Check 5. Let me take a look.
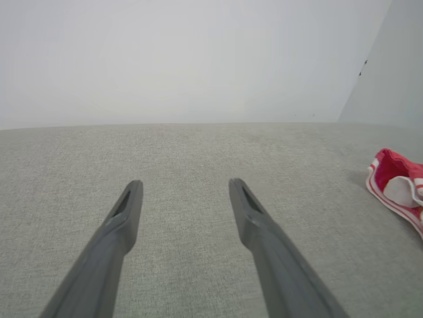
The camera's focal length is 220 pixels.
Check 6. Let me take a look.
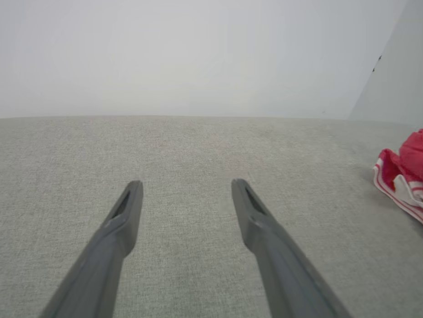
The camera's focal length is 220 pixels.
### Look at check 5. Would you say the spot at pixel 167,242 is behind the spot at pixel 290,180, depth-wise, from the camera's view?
no

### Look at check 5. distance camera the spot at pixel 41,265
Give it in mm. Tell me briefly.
Somewhere near 168mm.

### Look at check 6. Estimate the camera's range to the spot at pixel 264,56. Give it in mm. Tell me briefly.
Looks like 591mm.

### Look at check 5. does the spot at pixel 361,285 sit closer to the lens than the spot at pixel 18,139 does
yes

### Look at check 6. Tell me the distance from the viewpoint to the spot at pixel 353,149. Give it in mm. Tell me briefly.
Its depth is about 377mm.

